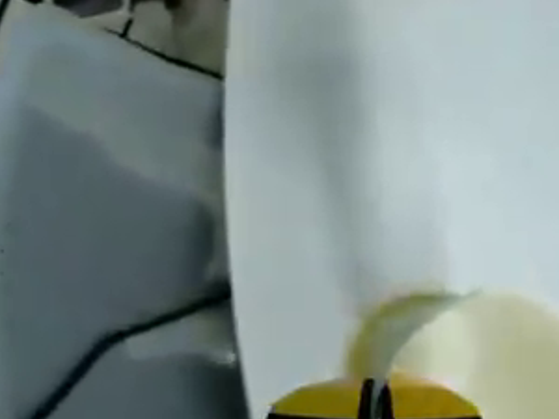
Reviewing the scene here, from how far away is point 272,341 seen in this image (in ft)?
0.842

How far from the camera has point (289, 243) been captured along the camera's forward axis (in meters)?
0.266

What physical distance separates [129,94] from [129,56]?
2.5 centimetres

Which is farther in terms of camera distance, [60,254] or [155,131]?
[155,131]

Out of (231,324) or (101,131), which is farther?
(231,324)

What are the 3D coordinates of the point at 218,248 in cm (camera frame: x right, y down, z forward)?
(-4.8, 3.0, 30.6)

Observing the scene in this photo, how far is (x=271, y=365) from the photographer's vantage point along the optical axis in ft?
0.832

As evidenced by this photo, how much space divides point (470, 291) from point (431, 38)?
0.196 meters

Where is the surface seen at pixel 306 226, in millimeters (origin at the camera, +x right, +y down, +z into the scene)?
(18, 11, 266)

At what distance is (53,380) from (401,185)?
0.846 ft

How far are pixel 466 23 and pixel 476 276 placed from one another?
8.00 inches

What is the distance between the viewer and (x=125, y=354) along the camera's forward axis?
0.779 feet

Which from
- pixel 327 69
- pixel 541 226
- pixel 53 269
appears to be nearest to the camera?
pixel 53 269

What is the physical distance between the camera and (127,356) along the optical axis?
0.238 metres

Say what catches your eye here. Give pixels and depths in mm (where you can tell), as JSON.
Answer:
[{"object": "cream paper cup", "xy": [496, 375]}, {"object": "grey chair", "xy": [69, 291], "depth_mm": 213}, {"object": "white table", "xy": [500, 66], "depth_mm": 256}]

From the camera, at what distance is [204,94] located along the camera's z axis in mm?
299

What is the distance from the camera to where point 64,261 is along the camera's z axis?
0.213 meters

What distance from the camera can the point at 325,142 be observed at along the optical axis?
0.274 metres
